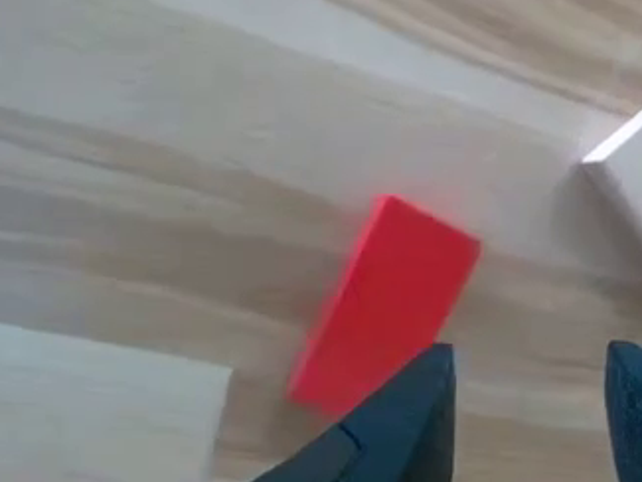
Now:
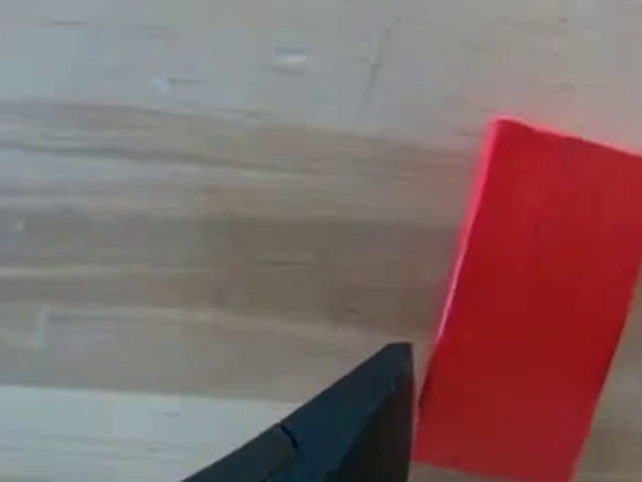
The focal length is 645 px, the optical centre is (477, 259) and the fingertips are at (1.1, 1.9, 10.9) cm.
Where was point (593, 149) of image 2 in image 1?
[440, 225]
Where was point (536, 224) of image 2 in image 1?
[400, 265]
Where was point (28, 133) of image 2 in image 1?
[58, 142]
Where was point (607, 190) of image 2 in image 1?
[444, 251]
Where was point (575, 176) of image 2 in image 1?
[428, 240]
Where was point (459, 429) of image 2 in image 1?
[325, 382]
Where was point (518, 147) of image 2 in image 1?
[397, 215]
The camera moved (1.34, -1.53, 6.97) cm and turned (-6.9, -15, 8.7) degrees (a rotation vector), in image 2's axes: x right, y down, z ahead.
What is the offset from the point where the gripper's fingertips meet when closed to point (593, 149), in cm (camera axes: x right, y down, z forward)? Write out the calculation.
Match in image 1: (440, 225)
Lens distortion: small, but the shift is too small to rely on once the turn is undone
Depth ≈ 10.1 cm
Right of the camera = (x - centre x) * depth / focal length = (593 - 477) * 10.1 / 645 = 1.8 cm
Down from the camera = (y - centre y) * depth / focal length = (149 - 259) * 10.1 / 645 = -1.7 cm
Offset = (right, down, depth) - fingertips = (1.8, -1.7, 10.1) - (1.1, 1.9, 10.9) = (0.7, -3.6, -0.8) cm
If I closed now, would that point be between the fingertips? no
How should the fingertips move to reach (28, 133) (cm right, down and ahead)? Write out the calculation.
Match in image 1: (58, 142)
Lens distortion: small
Corrected for the turn = (58, 142) rotated by (6.9, 15, -8.7) degrees = (244, 126)
Parallax in x = 244 - 28 = 216 px
Pixels from centre = 244 - 477 = -233 px
Depth = (focal length * move right - pixels from centre * move ahead) / parallax = (645 * 1.34 - (-233) * 6.97) / 216 = (864.3 - (-1624.01)) / 216 = 2488.31 / 216 = 11.5 cm
Right of the camera = (x - centre x) * depth / focal length = (28 - 477) * 11.5 / 645 = -8.0 cm
Down from the camera = (y - centre y) * depth / focal length = (133 - 259) * 11.5 / 645 = -2.2 cm
Offset = (right, down, depth) - fingertips = (-8.0, -2.2, 11.5) - (1.1, 1.9, 10.9) = (-9.1, -4.1, 0.6) cm
If I closed now, would that point be between the fingertips? no
